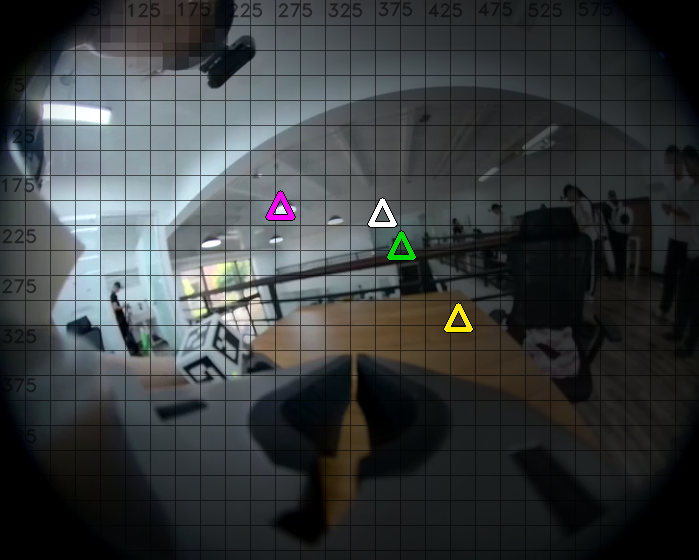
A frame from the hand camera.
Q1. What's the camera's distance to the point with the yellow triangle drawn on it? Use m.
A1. 0.55

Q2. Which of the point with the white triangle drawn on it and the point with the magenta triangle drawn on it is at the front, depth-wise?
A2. point with the magenta triangle drawn on it

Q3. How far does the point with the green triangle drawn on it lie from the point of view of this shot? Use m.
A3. 6.64

